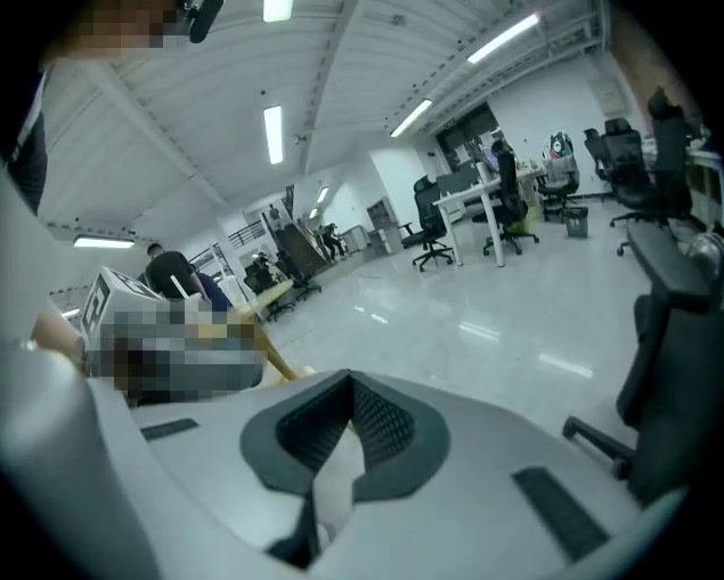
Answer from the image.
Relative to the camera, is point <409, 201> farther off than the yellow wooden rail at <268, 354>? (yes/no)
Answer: yes
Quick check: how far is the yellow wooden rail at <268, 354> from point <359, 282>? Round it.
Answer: 2.4 meters
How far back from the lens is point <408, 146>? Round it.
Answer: 3.3 meters
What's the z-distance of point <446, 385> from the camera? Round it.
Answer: 0.7 meters
